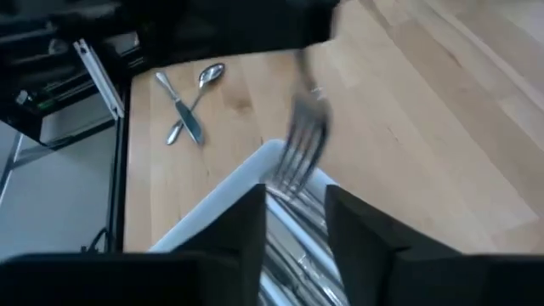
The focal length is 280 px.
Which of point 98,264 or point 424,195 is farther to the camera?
point 424,195

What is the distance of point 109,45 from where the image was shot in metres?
0.543

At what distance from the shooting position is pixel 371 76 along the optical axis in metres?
0.408

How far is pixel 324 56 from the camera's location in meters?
0.455

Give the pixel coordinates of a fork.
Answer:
(299, 148)

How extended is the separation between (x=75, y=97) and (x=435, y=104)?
700mm

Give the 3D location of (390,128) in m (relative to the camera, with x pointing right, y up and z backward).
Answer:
(0.153, 0.032, -0.357)

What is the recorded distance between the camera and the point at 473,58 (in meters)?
0.372

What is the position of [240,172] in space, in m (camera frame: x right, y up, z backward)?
(-0.040, -0.023, -0.336)

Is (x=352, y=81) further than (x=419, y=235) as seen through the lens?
Yes

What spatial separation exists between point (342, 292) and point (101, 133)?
0.507 metres

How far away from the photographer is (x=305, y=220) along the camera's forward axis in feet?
1.015

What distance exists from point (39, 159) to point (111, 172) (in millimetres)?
209

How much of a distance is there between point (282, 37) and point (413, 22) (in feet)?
1.464

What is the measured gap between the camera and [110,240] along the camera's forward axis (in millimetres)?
395

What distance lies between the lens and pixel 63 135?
1.847 ft

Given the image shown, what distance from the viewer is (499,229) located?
0.886ft

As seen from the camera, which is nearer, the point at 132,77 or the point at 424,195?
the point at 424,195
